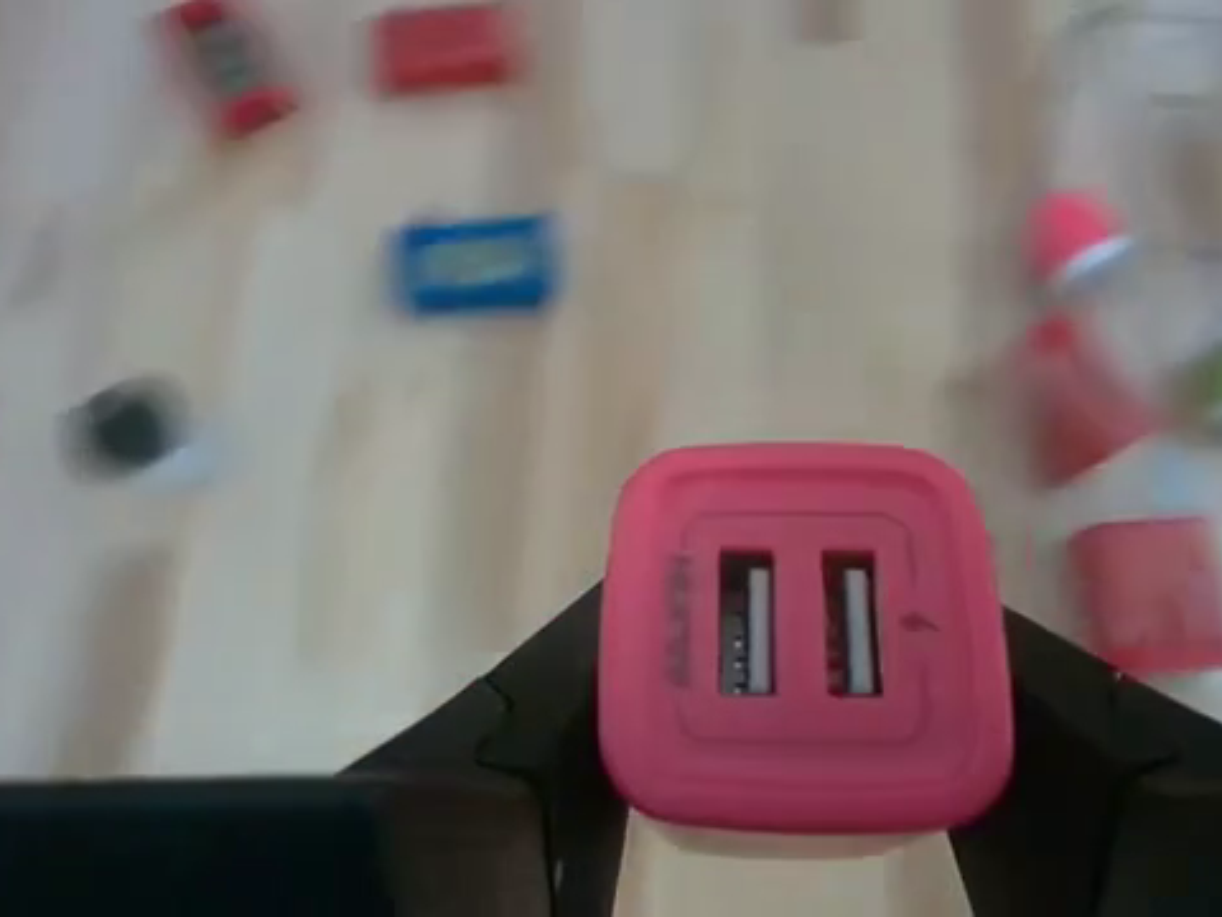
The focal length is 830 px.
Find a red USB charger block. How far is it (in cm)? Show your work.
Location: (805, 683)
Endpoints: (602, 638), (1001, 638)
Size in the image = 1001 - 602 = 399 px
True size: about 3.4 cm
Depth = focal length * true size / size in the image = 830 * 3.4 / 399 = 7.1 cm
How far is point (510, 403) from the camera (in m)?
0.327
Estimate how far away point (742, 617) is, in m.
0.072
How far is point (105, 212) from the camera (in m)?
0.338
